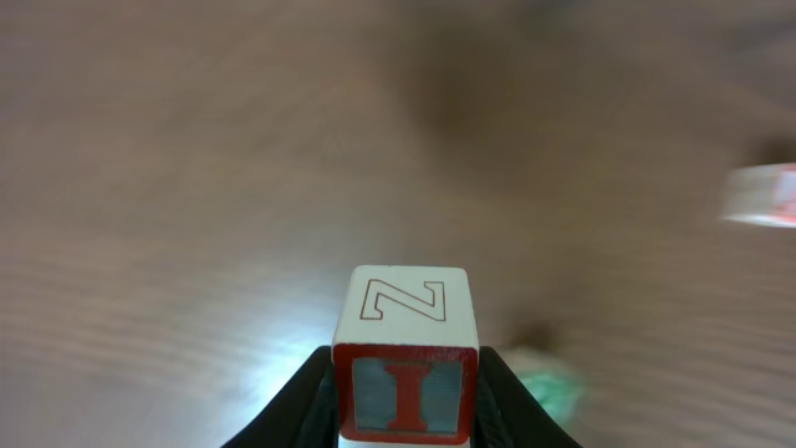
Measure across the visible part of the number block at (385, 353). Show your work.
Actual size ~ 2.9 cm
Edges: (332, 352), (476, 357)
Apparent size = sqrt((476 - 332)**2 + (357 - 352)**2) = 144 px
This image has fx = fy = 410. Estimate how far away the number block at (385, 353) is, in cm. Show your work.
Depth = focal length * actual size / apparent size = 410 * 2.9 / 144 = 8.3 cm
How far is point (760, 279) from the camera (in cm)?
23.9
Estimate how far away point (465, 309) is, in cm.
9.0
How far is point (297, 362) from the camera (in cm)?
23.8
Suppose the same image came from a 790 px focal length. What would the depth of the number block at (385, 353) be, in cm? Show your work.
Depth = focal length * actual size / apparent size = 790 * 2.9 / 144 = 15.9 cm
